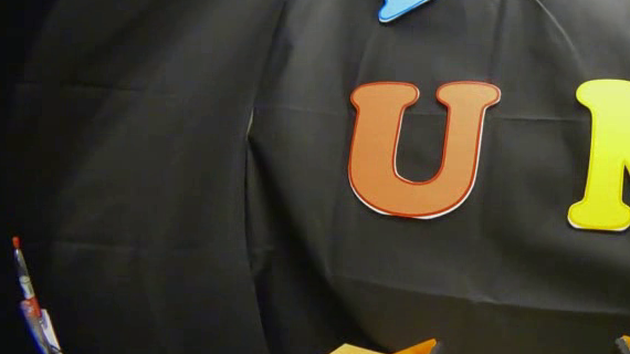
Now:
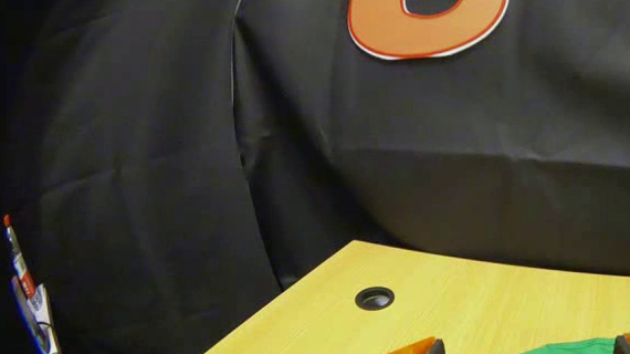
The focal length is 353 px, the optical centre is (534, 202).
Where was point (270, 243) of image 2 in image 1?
[270, 336]
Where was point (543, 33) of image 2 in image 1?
[499, 208]
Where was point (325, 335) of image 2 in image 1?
out of view
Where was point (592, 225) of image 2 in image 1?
[531, 347]
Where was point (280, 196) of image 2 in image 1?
[281, 301]
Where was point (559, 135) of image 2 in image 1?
[508, 285]
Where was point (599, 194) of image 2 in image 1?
[536, 327]
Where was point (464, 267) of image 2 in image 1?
out of view
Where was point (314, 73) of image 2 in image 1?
[319, 209]
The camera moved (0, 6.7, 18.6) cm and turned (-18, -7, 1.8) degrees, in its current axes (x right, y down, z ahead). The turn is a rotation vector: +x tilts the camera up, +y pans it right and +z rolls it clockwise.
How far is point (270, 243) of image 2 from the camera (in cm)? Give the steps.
Match in image 1: (270, 336)
Lens distortion: too large to triangulate
Depth by eye ≈ 55.3 cm
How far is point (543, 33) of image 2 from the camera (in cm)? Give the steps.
Match in image 1: (499, 208)
Lens distortion: too large to triangulate
Depth by eye ≈ 41.0 cm
